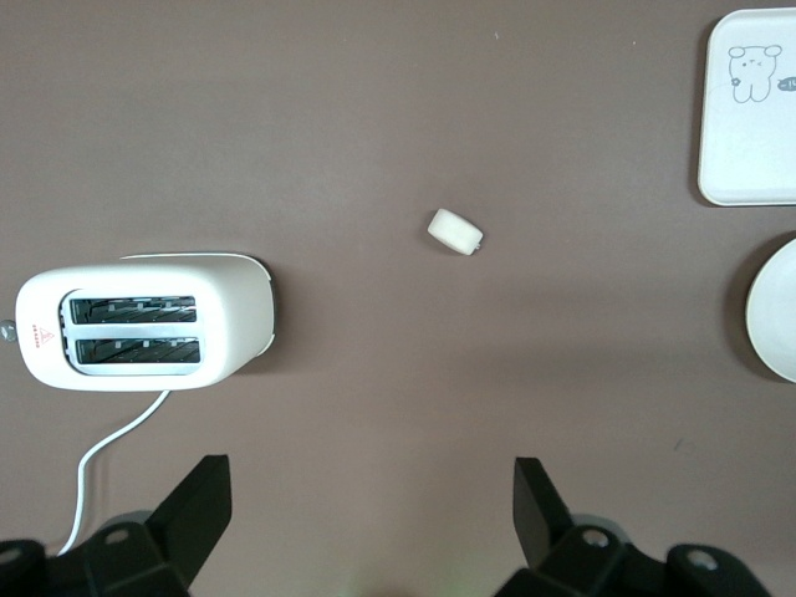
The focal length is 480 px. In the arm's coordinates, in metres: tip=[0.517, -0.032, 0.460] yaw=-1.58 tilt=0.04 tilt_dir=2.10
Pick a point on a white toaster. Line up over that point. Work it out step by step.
White toaster: pixel (151, 323)
Going straight down, the gripper lands at: (408, 312)
Offset right in the picture ≈ -0.260 m
Offset up in the picture ≈ 0.009 m, ignoring height (the point only appears below the landing spot because of the viewpoint)
Picture right, in the arm's axes = (cos(yaw), sin(yaw)) = (cos(-1.58), sin(-1.58)) = (-0.009, -1.000)
Picture up, in the arm's axes = (-sin(yaw), cos(yaw)) = (1.000, -0.009)
Move = offset right · picture right + offset up · picture up = -0.260 · (-0.009, -1.000) + 0.009 · (1.000, -0.009) = (0.011, 0.260) m
Target = tip + move = (0.517, -0.032) + (0.011, 0.260) = (0.528, 0.228) m
Length of the move = √(0.011² + 0.260²) = 0.260 m
Lined up to begin with (within 0.02 m)? 0.260 ≥ 0.02, so no
